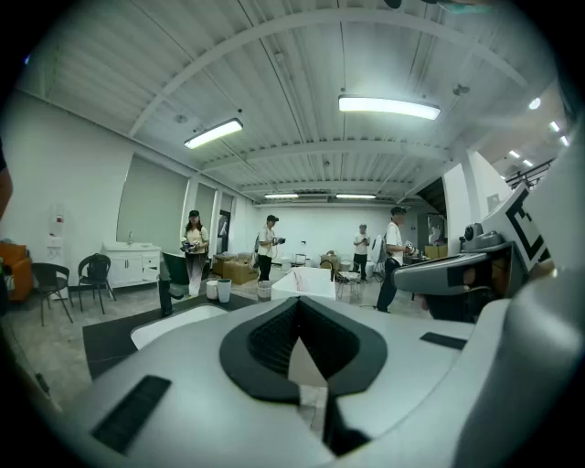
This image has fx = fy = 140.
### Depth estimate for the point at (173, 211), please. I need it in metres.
2.678 m

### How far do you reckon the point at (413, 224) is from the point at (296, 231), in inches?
188.5 in

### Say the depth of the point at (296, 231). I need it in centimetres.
545.0 cm

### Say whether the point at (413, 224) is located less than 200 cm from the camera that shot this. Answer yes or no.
no

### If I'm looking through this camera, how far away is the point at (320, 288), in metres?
2.544 m

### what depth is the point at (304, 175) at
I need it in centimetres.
371.9 cm

